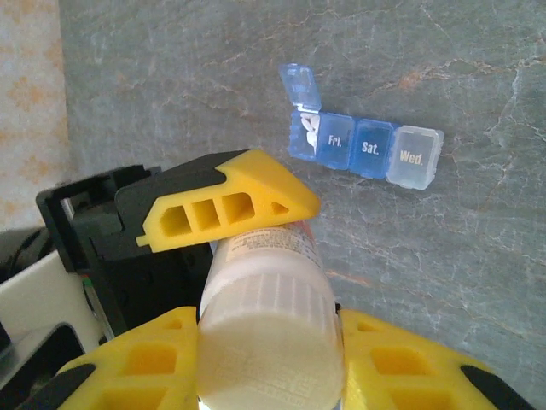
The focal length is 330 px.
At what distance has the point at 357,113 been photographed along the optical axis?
25.9cm

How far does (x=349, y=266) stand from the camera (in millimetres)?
297

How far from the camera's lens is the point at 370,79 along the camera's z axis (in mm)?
246

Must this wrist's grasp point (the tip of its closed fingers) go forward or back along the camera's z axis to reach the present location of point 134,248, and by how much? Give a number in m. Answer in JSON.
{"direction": "forward", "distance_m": 0.028}

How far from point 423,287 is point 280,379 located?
218mm

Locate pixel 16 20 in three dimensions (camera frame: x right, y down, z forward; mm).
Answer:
(-412, -288, 525)

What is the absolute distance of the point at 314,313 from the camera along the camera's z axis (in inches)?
3.01

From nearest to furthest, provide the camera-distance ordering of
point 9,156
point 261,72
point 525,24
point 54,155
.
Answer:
1. point 525,24
2. point 261,72
3. point 9,156
4. point 54,155

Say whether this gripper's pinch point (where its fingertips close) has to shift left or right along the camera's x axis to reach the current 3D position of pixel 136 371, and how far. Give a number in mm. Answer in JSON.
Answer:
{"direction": "left", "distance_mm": 28}

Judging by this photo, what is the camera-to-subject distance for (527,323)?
222 millimetres

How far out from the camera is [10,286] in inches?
4.57

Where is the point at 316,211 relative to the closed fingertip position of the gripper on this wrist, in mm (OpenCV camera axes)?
(14, -32, 30)

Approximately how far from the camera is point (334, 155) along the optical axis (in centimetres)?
25.4

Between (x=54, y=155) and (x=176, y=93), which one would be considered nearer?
(x=176, y=93)

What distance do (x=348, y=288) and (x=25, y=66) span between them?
63.2cm

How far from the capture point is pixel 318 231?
308 millimetres

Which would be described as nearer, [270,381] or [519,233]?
[270,381]

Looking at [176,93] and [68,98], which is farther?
[68,98]

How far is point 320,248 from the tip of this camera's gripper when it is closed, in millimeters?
222

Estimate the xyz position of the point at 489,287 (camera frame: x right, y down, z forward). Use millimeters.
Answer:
(149, 60, 231)

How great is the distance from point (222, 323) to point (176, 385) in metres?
0.020

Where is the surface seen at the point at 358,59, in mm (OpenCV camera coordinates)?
(61, -107, 248)

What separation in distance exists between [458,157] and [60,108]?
0.682m

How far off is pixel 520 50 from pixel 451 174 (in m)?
0.081

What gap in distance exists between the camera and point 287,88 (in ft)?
0.824

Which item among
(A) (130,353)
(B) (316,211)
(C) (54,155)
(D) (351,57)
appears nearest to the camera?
(A) (130,353)

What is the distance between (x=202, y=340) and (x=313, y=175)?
0.234 m
